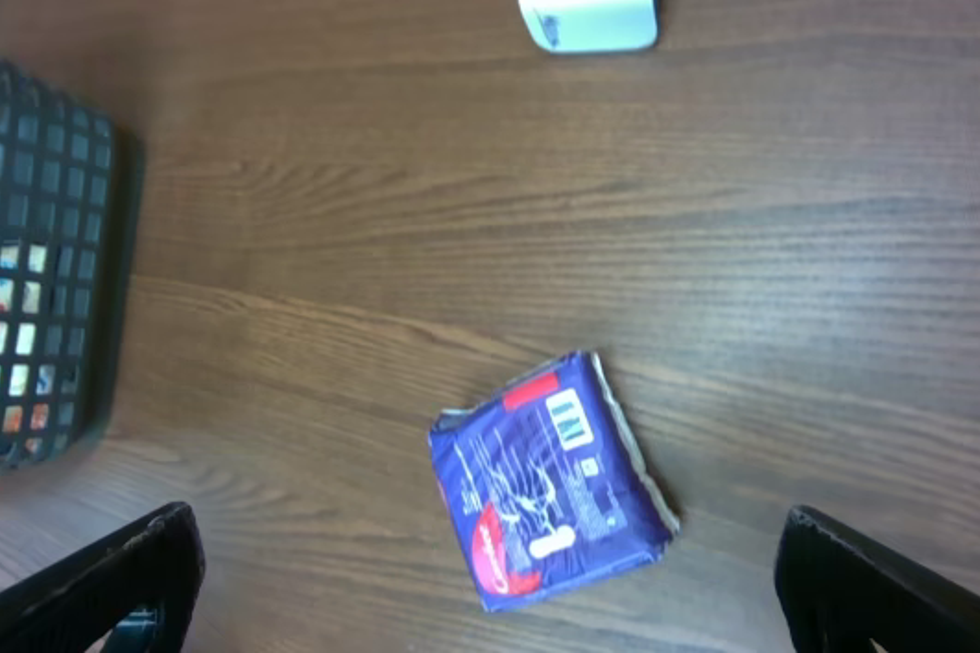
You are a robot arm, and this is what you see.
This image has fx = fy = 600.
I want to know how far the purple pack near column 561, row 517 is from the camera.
Around 35.3 cm
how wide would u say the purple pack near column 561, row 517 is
Around 12.5 cm
